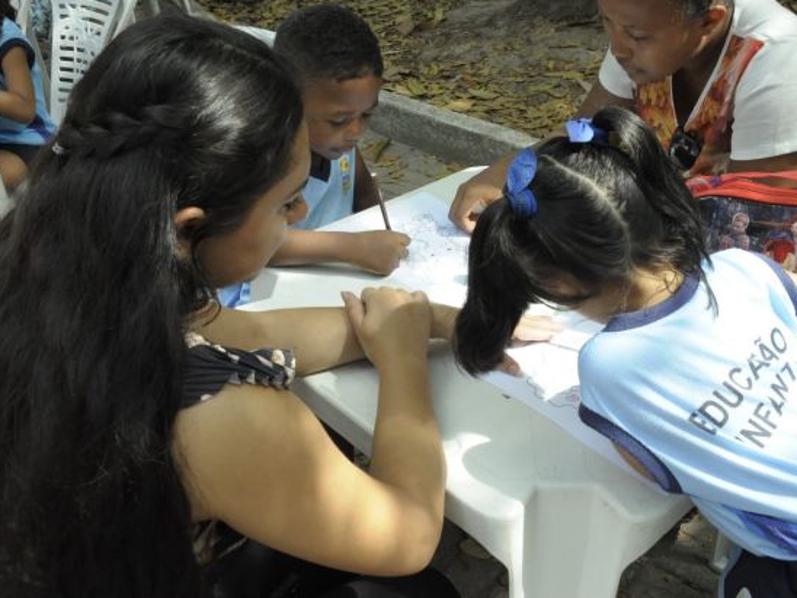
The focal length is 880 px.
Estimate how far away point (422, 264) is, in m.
1.82
